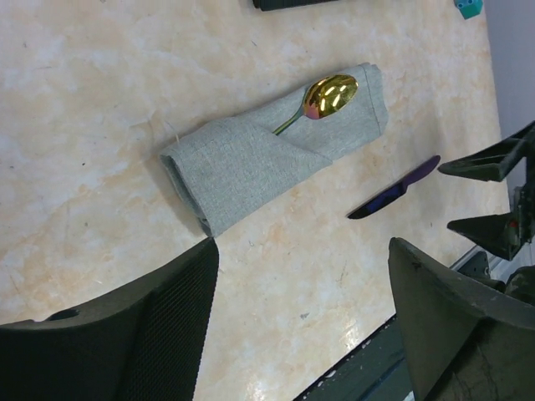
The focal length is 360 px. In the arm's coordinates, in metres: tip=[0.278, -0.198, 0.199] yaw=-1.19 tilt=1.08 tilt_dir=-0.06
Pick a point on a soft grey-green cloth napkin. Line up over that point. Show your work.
Soft grey-green cloth napkin: at (234, 164)
Going straight down, the gripper lands at: (161, 233)
Error right in the picture: about 0.048 m
Error up in the picture: about 0.057 m
Picture right, in the arm's axes = (cos(yaw), sin(yaw)) = (cos(-1.19), sin(-1.19)) = (0.372, -0.928)
Picture up, in the arm's axes = (-sin(yaw), cos(yaw)) = (0.928, 0.372)
Move = error right * picture right + error up * picture up = 0.048 * (0.372, -0.928) + 0.057 * (0.928, 0.372) = (0.071, -0.023) m
New position = tip + move = (0.278, -0.198) + (0.071, -0.023) = (0.349, -0.221) m
Length of the move = sqrt(0.071^2 + (-0.023)^2) = 0.075 m
Lined up to begin with (within 0.02 m)? 0.075 >= 0.02, so no
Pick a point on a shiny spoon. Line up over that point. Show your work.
Shiny spoon: at (330, 93)
Going straight down, the gripper lands at: (161, 233)
Error right in the picture: about 0.154 m
Error up in the picture: about 0.141 m
Picture right, in the arm's axes = (cos(yaw), sin(yaw)) = (cos(-1.19), sin(-1.19)) = (0.372, -0.928)
Picture up, in the arm's axes = (-sin(yaw), cos(yaw)) = (0.928, 0.372)
Move = error right * picture right + error up * picture up = 0.154 * (0.372, -0.928) + 0.141 * (0.928, 0.372) = (0.188, -0.090) m
New position = tip + move = (0.278, -0.198) + (0.188, -0.090) = (0.466, -0.288) m
Length of the move = sqrt(0.188^2 + (-0.090)^2) = 0.208 m
Lined up to begin with (within 0.02 m)? 0.208 >= 0.02, so no
